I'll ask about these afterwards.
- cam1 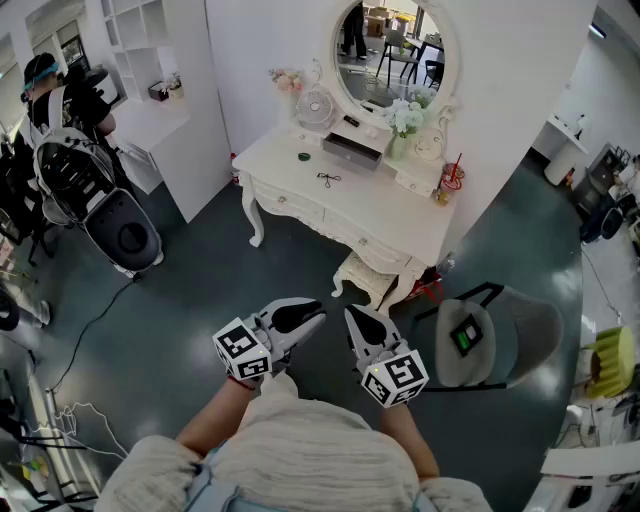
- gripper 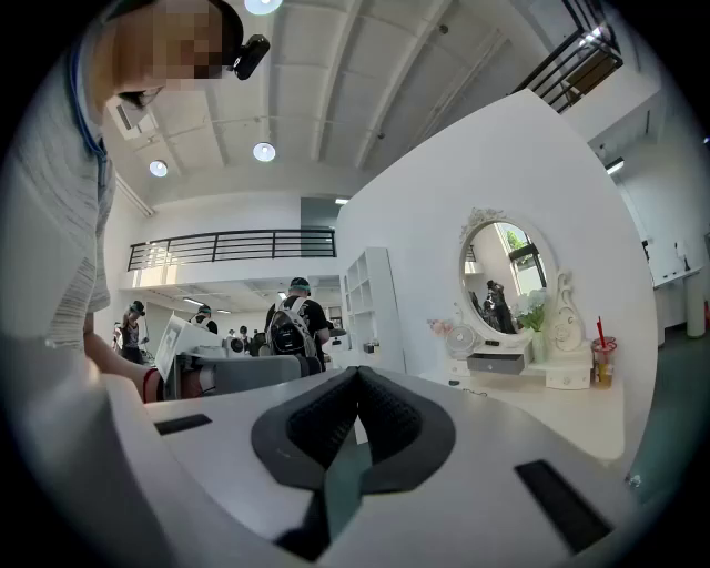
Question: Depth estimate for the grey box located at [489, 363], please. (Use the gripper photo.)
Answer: 21.0 inches

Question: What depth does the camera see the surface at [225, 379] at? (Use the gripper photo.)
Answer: 4.2 inches

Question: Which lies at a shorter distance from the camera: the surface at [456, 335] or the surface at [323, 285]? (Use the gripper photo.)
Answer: the surface at [456, 335]

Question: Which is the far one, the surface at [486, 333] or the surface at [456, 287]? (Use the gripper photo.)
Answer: the surface at [456, 287]

